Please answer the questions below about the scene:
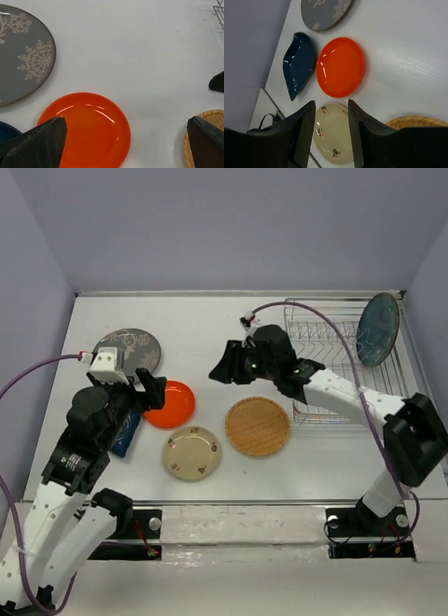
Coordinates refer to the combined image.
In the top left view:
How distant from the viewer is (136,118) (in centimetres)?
43.2

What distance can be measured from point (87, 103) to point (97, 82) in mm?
52

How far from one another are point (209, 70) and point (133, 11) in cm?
22.0

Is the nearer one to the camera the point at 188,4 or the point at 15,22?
the point at 15,22

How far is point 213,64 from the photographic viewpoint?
53.3cm

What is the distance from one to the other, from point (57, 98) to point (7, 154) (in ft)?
1.115

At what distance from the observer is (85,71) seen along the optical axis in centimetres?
46.2

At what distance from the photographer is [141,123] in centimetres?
43.0

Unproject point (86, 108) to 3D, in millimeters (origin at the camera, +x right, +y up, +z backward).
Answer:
(-43, -43, -417)

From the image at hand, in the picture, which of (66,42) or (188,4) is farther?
(188,4)

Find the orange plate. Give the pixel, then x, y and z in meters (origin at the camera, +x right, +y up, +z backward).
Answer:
[89, 137], at (-0.037, -0.088, -0.395)

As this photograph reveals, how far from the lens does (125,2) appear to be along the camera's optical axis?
576mm

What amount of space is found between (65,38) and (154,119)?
0.237 meters

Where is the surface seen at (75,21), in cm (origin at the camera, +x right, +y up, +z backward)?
(-7.5, 13.0, -51.7)

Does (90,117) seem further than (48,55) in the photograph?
No

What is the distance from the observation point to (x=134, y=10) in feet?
1.863

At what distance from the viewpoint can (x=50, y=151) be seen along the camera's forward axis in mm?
126

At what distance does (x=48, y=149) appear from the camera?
12.4cm
